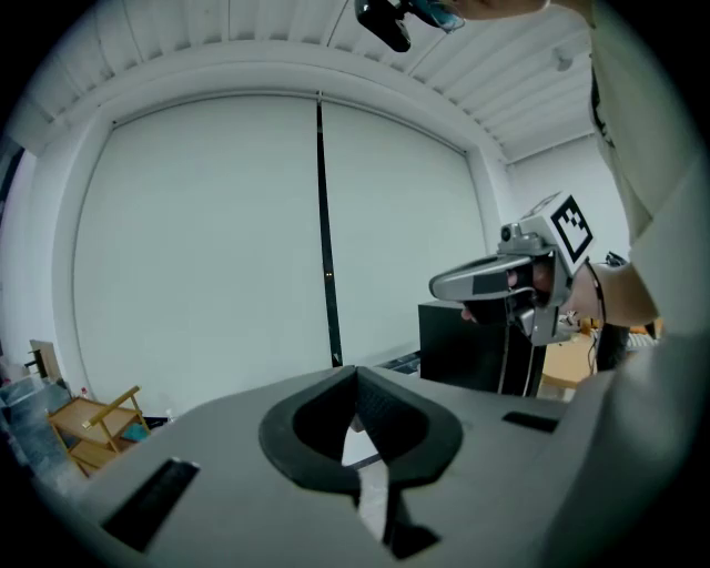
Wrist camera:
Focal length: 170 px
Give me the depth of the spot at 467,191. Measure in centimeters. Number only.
150.1
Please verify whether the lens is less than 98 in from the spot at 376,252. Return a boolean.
true
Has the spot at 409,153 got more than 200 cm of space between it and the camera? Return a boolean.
false
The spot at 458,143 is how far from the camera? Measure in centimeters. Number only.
142.2
